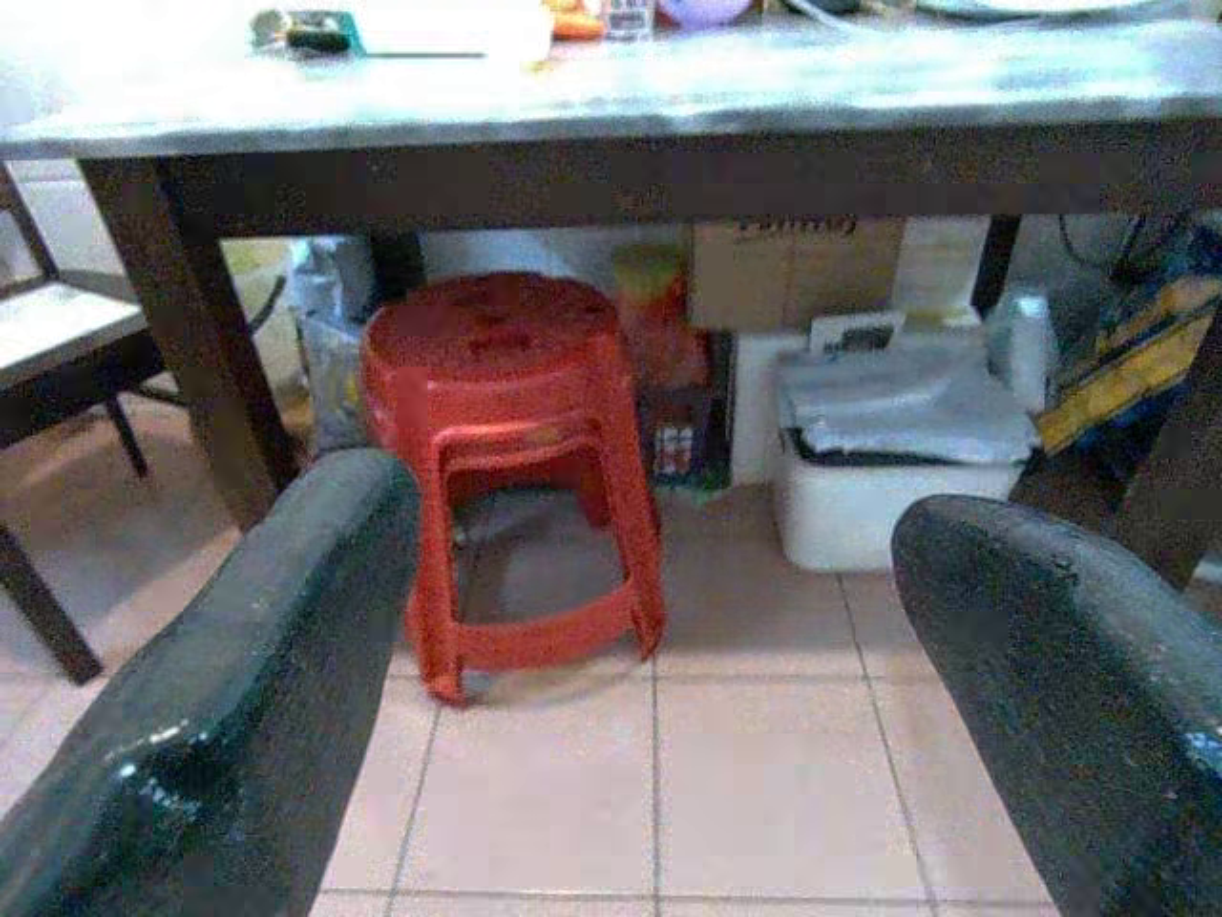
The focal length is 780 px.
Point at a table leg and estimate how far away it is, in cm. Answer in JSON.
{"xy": [176, 268], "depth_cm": 71.9}
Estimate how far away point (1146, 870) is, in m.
0.063
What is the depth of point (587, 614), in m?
0.976
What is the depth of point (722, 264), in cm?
114.5
